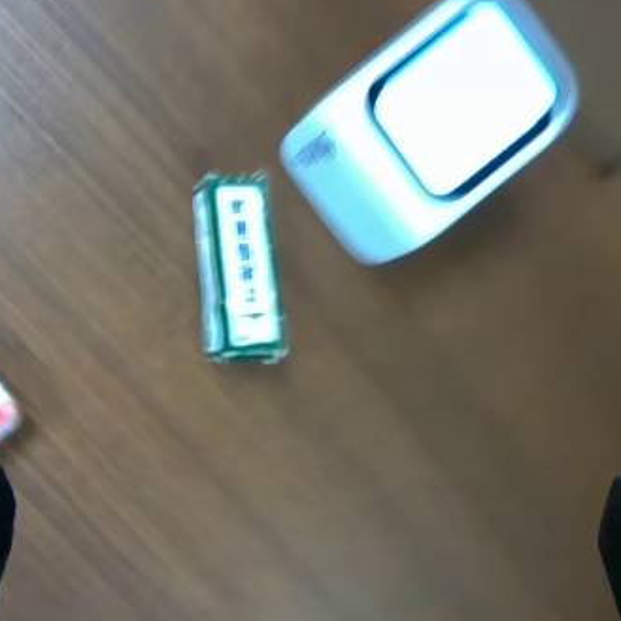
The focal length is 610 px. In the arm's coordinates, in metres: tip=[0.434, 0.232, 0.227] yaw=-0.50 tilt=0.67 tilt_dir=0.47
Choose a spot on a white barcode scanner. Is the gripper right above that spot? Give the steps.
White barcode scanner: pixel (436, 121)
Spot straight below the gripper: (117, 394)
Offset right in the picture ≈ 0.137 m
Offset up in the picture ≈ 0.135 m
Picture right, in the arm's axes = (cos(yaw), sin(yaw)) = (cos(-0.50), sin(-0.50)) = (0.878, -0.479)
Picture up, in the arm's axes = (-sin(yaw), cos(yaw)) = (0.479, 0.878)
Move = offset right × picture right + offset up × picture up = 0.137 × (0.878, -0.479) + 0.135 × (0.479, 0.878) = (0.185, 0.053) m
Target = tip + move = (0.434, 0.232) + (0.185, 0.053) = (0.619, 0.285) m
Length of the move = √(0.185² + 0.053²) = 0.192 m
Lined up (within 0.02 m)? 0.192 ≥ 0.02, so no
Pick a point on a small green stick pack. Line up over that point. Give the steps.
Small green stick pack: pixel (242, 268)
Spot straight below the gripper: (117, 394)
Offset right in the picture ≈ 0.055 m
Offset up in the picture ≈ 0.063 m
Picture right, in the arm's axes = (cos(yaw), sin(yaw)) = (cos(-0.50), sin(-0.50)) = (0.878, -0.479)
Picture up, in the arm's axes = (-sin(yaw), cos(yaw)) = (0.479, 0.878)
Move = offset right × picture right + offset up × picture up = 0.055 × (0.878, -0.479) + 0.063 × (0.479, 0.878) = (0.078, 0.029) m
Target = tip + move = (0.434, 0.232) + (0.078, 0.029) = (0.512, 0.261) m
Length of the move = √(0.078² + 0.029²) = 0.083 m
Already lined up (within 0.02 m)? 0.083 ≥ 0.02, so no
